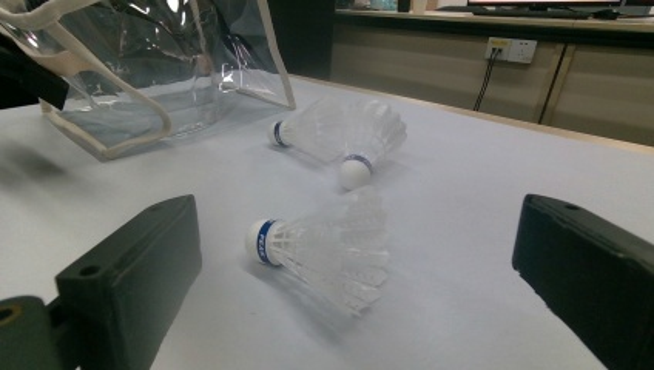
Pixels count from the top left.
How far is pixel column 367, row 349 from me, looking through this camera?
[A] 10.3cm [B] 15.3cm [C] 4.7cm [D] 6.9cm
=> B
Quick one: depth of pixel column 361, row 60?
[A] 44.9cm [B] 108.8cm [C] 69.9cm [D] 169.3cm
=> D
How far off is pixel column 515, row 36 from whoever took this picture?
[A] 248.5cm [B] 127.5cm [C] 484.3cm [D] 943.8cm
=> B
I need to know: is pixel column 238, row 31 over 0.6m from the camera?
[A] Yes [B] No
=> B
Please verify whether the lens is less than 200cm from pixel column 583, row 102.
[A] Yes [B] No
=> A
